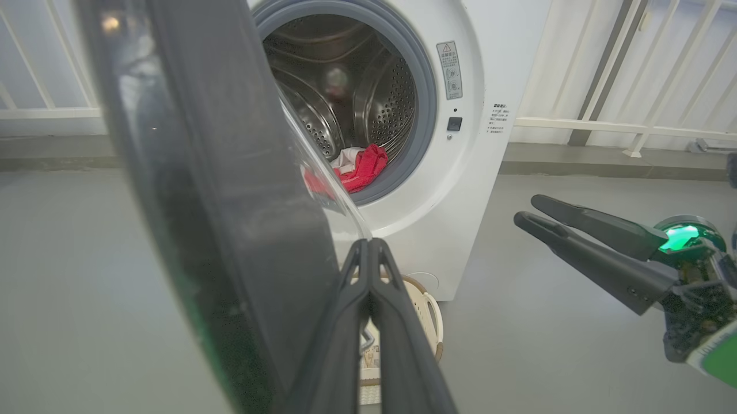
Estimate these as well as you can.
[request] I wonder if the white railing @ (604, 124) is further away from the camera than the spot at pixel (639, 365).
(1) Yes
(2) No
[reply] 1
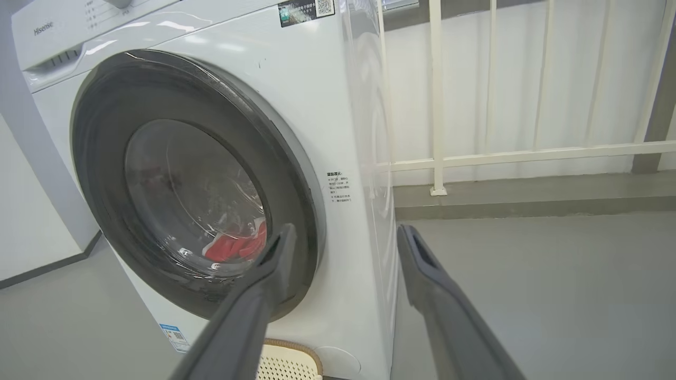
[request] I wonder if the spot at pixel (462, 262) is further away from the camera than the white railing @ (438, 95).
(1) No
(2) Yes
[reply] 1
